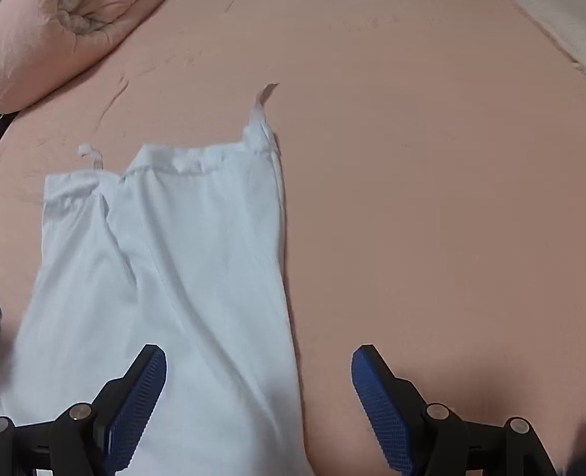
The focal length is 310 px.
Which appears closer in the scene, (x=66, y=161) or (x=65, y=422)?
(x=65, y=422)

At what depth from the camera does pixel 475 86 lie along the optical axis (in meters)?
0.244

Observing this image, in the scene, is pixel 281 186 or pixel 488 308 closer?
pixel 488 308

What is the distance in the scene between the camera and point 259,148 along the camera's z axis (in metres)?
0.253

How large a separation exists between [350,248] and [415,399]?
134 millimetres

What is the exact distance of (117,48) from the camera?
0.567m

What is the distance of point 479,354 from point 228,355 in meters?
0.154

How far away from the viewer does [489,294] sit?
0.547 ft

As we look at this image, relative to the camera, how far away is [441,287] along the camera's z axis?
0.177 meters

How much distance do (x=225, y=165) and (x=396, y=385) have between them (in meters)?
0.219

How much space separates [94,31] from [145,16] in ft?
0.586

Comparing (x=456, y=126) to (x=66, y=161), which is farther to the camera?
(x=66, y=161)

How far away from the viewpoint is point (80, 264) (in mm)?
241

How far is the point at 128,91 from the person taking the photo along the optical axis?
0.396 m

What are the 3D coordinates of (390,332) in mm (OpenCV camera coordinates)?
(59, 55, 174)

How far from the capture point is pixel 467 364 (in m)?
0.152

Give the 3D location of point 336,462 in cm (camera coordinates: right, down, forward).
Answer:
(2.8, 12.6, 14.2)

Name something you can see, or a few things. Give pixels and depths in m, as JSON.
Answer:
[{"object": "bed", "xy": [438, 168], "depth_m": 0.214}]
